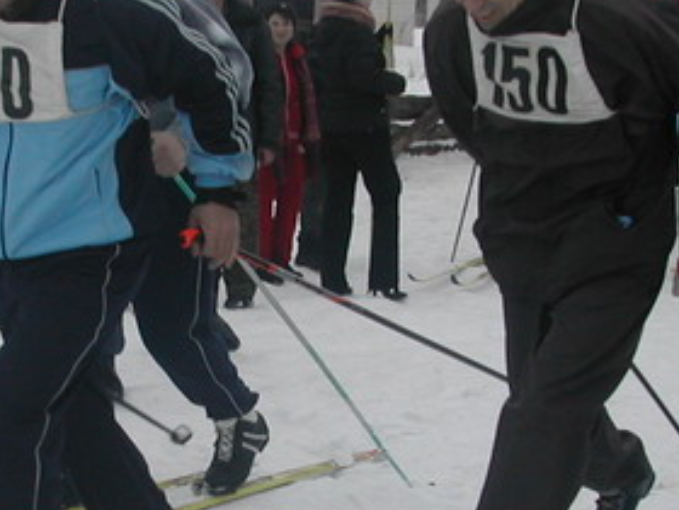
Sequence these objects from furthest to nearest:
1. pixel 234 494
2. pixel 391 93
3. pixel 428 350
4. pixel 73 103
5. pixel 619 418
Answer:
pixel 391 93, pixel 428 350, pixel 619 418, pixel 234 494, pixel 73 103

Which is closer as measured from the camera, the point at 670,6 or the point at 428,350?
the point at 670,6

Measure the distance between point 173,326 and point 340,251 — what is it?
3.90m

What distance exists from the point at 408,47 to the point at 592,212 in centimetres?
2608

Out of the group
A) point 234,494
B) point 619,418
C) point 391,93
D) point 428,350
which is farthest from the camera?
point 391,93

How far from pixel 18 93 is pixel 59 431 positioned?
767 mm

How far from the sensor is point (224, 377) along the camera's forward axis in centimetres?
462

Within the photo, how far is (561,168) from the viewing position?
3.15 metres

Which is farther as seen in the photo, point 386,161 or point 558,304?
point 386,161

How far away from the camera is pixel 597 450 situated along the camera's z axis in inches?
142

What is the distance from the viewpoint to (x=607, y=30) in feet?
9.85

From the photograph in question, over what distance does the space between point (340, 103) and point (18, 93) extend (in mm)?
5452

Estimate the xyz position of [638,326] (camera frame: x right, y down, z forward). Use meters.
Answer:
(0.66, 0.16, 3.13)

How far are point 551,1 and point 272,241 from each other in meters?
5.88

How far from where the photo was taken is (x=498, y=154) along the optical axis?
10.7 ft

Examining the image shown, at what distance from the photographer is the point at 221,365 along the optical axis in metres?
4.61

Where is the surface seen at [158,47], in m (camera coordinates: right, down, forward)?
(-0.40, -0.46, 3.04)

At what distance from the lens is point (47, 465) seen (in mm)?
3037

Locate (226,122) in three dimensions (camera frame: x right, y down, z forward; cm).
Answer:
(-26, -31, 321)

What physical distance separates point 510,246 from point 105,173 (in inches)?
38.2

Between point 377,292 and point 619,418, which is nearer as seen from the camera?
point 619,418

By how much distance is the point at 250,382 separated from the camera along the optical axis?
618cm

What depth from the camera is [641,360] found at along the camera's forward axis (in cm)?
676
